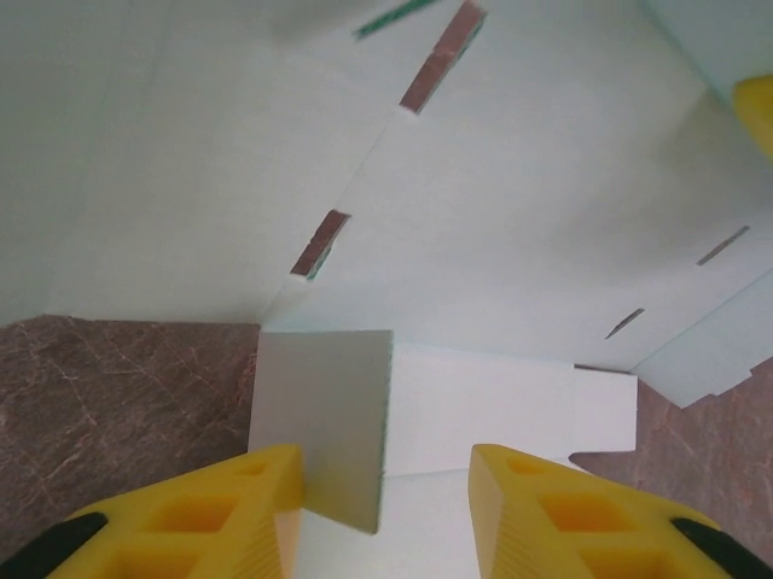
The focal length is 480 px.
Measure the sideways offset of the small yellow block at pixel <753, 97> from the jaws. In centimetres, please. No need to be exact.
8 cm right
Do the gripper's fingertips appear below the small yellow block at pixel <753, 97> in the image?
yes
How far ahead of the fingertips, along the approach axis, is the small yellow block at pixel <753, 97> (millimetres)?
approximately 40 mm
